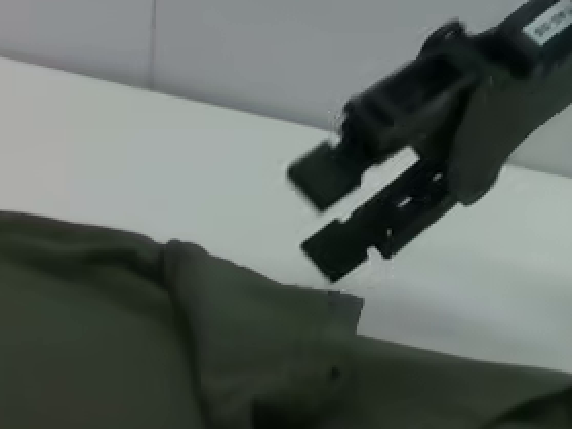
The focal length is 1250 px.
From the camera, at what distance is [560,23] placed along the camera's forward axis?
48.1cm

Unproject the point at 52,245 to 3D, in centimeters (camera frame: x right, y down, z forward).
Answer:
(-11.8, 1.5, 63.7)

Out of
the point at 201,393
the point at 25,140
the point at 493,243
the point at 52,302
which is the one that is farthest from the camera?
the point at 25,140

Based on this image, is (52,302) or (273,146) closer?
(52,302)

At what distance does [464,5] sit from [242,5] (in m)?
0.18

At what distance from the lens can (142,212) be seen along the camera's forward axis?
72.7 cm

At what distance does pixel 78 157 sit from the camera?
2.712 ft

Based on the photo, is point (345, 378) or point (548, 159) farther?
point (548, 159)

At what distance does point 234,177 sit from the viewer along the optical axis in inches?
32.07

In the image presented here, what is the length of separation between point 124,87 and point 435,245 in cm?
41.5

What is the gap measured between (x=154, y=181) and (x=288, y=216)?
0.326 ft

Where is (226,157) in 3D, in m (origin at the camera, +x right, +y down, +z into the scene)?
(-0.041, -0.040, 0.857)

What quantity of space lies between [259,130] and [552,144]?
0.718ft

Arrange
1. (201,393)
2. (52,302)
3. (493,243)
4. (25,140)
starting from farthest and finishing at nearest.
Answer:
1. (25,140)
2. (493,243)
3. (52,302)
4. (201,393)

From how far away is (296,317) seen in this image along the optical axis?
56.3cm

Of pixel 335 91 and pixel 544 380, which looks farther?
pixel 335 91

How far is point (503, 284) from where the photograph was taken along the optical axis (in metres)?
0.66

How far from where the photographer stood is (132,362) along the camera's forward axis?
1.728 feet

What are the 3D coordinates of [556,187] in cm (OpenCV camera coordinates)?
(18.5, -1.8, 84.8)

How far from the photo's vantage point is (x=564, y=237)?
0.74 meters

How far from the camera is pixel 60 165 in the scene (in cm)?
80.7

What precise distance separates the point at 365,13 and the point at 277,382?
497mm

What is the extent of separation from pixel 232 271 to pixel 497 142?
0.15 metres
